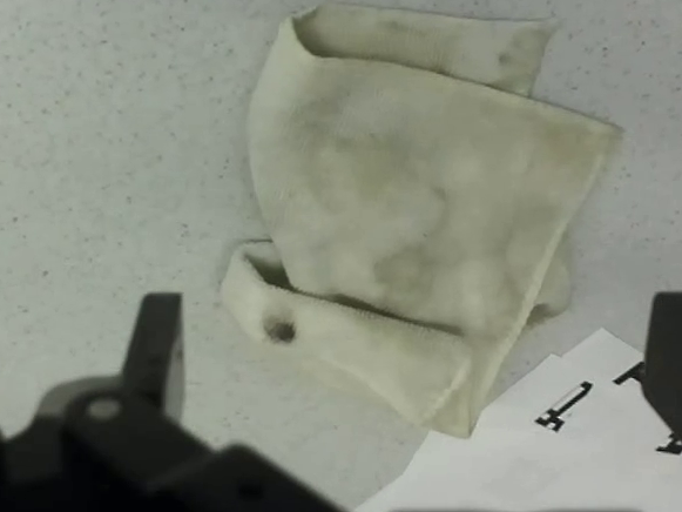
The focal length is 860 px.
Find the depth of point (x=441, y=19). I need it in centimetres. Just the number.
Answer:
34.1
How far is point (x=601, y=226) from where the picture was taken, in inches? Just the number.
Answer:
16.9
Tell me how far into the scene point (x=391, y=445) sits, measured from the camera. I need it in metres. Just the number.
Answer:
0.524
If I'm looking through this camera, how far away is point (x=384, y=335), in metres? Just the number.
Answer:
0.399
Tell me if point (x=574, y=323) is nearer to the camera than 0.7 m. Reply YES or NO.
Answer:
YES.
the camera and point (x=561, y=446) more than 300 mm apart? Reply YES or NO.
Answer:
YES.
